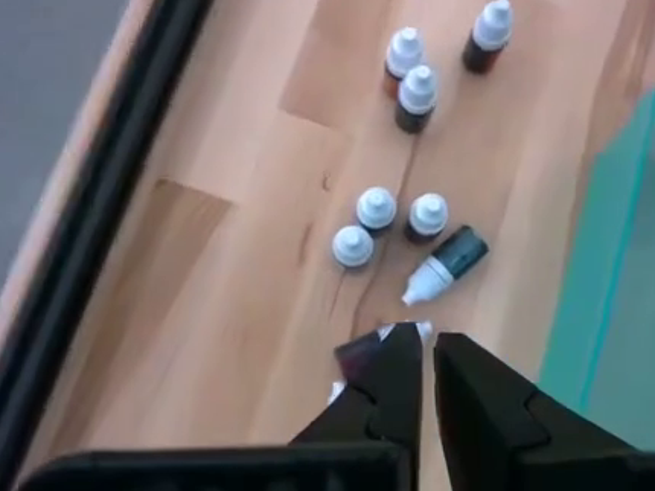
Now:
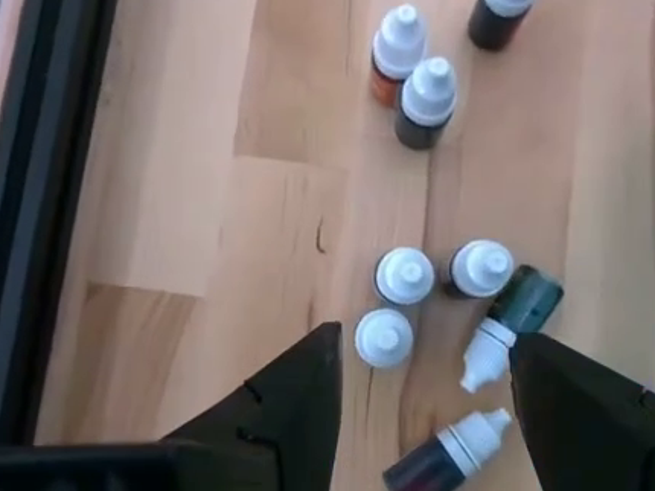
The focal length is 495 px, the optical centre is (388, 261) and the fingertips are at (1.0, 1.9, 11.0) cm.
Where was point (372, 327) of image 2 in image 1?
[346, 232]
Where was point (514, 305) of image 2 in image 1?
[450, 250]
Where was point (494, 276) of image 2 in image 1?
[432, 214]
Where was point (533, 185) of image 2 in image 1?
[486, 173]
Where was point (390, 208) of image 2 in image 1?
[379, 168]
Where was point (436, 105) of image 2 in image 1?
[419, 98]
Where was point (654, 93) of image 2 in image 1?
[590, 127]
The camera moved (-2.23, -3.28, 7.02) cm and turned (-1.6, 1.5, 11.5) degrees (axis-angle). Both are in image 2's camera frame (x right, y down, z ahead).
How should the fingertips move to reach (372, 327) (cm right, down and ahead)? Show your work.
In image 1: (346, 232)
Lens distortion: small
With the camera's turn undone = (346, 232) rotated by (1.6, -1.5, -11.5) degrees = (327, 228)
Disparity in y = 228 - 327 = -99 px
Pixels from centre = 228 - 261 = -33 px
Depth = (focal length · move down - pixels from centre · move ahead) / disparity = (495 · (-3.28) - (-33) · 7.02) / (-99) = (-1623.6 - (-231.66)) / (-99) = -1391.94 / (-99) = 14.1 cm
Right of the camera = (x - centre x) · depth / focal length = (372 - 388) · 14.1 / 495 = -0.5 cm
Down from the camera = (y - centre y) · depth / focal length = (327 - 261) · 14.1 / 495 = 1.9 cm
Offset = (right, down, depth) - fingertips = (-0.5, 1.9, 14.1) - (1.0, 1.9, 11.0) = (-1.5, 0.0, 3.1) cm
Would closing now pinch that exact spot? no
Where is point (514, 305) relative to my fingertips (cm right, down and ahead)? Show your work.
In image 1: (450, 250)
Lens distortion: small
With the camera's turn undone = (450, 250) rotated by (1.6, -1.5, -11.5) degrees = (432, 225)
Disparity in x = 432 - 514 = -82 px
Pixels from centre = 432 - 388 = 44 px
Depth = (focal length · move right - pixels from centre · move ahead) / disparity = (495 · (-2.23) - 44 · 7.02) / (-82) = (-1103.85 - 308.88) / (-82) = -1412.73 / (-82) = 17.2 cm
Right of the camera = (x - centre x) · depth / focal length = (514 - 388) · 17.2 / 495 = 4.4 cm
Down from the camera = (y - centre y) · depth / focal length = (305 - 261) · 17.2 / 495 = 1.5 cm
Offset = (right, down, depth) - fingertips = (4.4, 1.5, 17.2) - (1.0, 1.9, 11.0) = (3.4, -0.4, 6.2) cm
Would closing now pinch that exact spot? no
